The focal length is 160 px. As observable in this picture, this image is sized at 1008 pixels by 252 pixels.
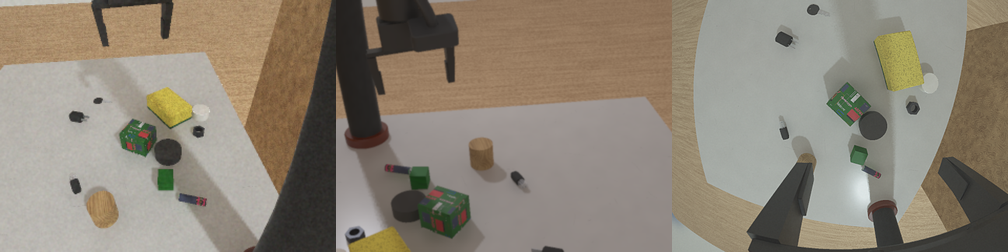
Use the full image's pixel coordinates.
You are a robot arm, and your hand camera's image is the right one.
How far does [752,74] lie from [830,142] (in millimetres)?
240

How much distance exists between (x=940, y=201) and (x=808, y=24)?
80.0 cm

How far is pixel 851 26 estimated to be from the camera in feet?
0.902

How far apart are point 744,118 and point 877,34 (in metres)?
0.362

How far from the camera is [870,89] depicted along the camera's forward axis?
31.5cm

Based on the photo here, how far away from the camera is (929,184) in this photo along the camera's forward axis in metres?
0.669

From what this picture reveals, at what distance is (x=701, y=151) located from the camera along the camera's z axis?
1.251 ft

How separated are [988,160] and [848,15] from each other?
602 mm

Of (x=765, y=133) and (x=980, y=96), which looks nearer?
(x=765, y=133)

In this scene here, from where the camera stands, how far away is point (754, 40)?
0.932ft

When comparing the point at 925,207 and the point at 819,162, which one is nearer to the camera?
the point at 819,162

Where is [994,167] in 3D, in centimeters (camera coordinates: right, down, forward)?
(50.0, 13.4, 32.3)

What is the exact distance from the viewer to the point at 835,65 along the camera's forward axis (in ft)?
0.990

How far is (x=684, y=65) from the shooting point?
1101 mm

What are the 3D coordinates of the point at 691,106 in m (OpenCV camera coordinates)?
(-1.722, -0.229, 1.251)

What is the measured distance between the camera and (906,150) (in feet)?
1.163

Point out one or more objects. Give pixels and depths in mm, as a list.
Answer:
- box (848,103): 276 mm
- cylinder (929,83): 283 mm
- nut (915,110): 316 mm
- plug (783,130): 332 mm
- battery (870,171): 359 mm
- cap (872,126): 315 mm

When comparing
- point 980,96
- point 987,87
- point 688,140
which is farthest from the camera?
point 688,140
